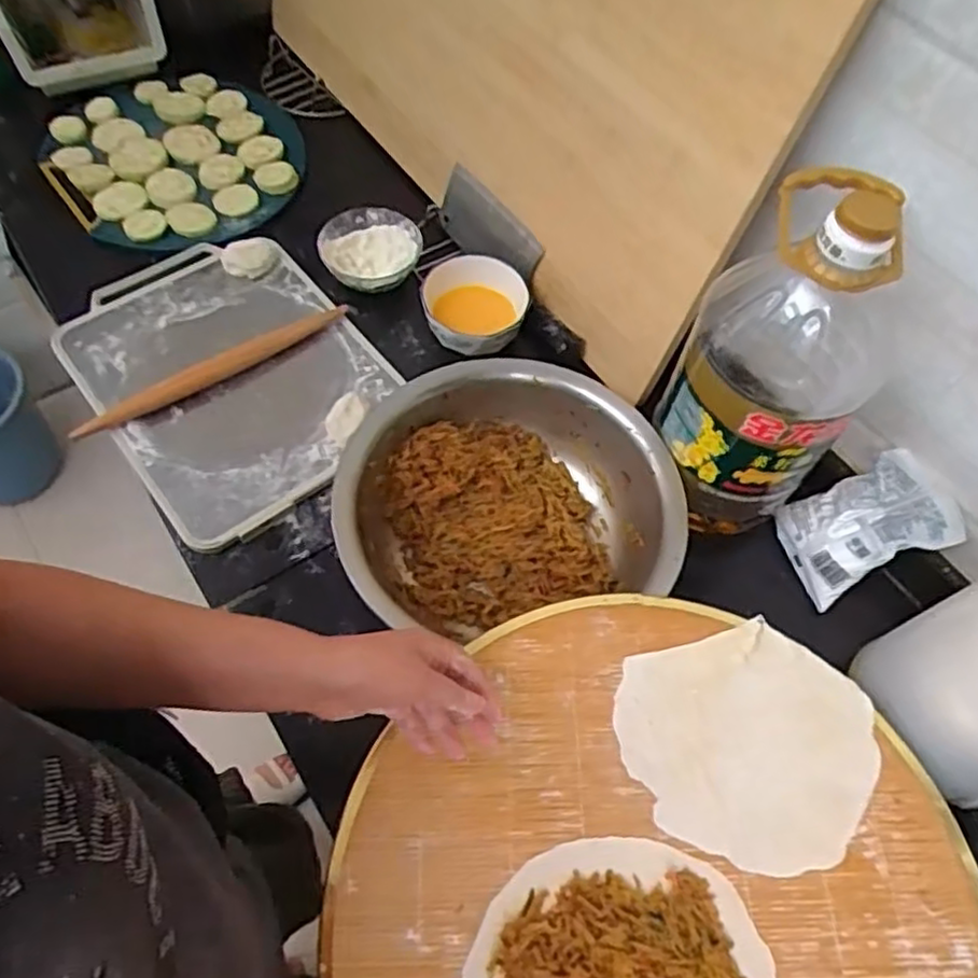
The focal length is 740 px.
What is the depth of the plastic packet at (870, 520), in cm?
72.1
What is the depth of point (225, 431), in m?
0.818
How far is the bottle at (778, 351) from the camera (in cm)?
64.7
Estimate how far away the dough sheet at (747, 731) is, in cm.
56.4
